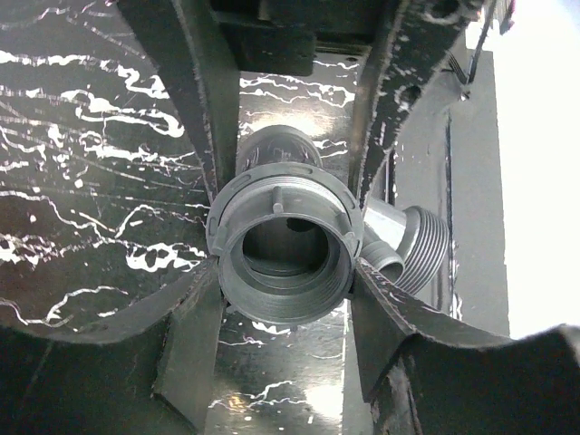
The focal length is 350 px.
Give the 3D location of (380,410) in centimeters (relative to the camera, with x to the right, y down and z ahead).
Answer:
(2.5, 5.3, 9.7)

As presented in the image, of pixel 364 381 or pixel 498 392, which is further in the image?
pixel 364 381

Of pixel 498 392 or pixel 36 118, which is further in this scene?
pixel 36 118

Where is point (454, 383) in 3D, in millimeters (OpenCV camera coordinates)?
(25, 25, 55)

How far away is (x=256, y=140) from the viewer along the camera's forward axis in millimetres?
199

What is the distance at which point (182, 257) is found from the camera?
0.320 meters

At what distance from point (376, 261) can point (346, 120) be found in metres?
0.233

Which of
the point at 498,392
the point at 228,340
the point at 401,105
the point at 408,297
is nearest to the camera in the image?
the point at 498,392

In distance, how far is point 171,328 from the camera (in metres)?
0.081

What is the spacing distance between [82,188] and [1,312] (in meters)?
0.122

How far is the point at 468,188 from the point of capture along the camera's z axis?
364mm

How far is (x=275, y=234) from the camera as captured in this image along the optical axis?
0.528ft

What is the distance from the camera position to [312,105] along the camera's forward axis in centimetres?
36.7

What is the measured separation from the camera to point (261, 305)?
145mm

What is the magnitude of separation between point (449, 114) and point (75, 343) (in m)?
0.412

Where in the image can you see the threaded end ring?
(284, 243)

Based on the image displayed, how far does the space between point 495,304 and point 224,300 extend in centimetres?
30.6

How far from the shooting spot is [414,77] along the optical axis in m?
0.113
